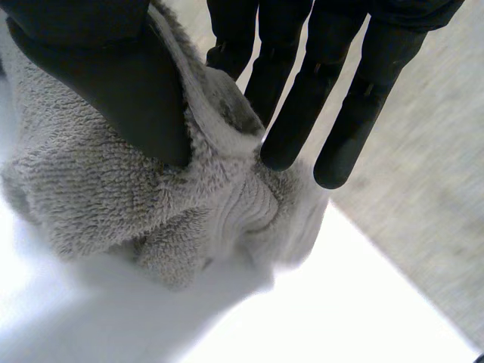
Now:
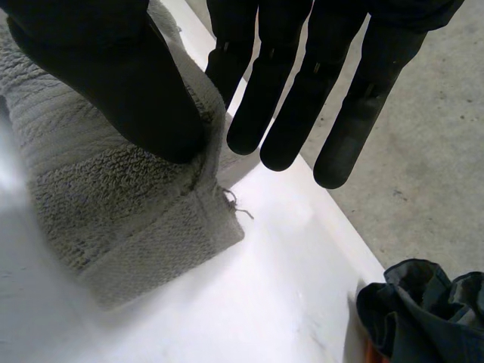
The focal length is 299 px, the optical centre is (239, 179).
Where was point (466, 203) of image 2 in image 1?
out of view
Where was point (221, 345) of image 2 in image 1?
out of view
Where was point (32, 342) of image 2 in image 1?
out of view
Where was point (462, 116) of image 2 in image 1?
out of view
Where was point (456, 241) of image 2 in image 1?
out of view
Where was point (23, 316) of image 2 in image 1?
out of view
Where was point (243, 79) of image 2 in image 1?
hidden
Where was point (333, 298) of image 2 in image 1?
out of view
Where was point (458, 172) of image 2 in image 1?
out of view
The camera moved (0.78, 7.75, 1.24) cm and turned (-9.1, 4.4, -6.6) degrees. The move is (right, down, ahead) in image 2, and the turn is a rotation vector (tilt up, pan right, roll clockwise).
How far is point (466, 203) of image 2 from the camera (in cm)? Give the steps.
In image 1: out of view, so can't triangulate
Estimated depth ≈ 51.9 cm
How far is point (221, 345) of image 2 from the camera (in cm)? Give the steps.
In image 1: out of view, so can't triangulate
Estimated depth ≈ 17.6 cm
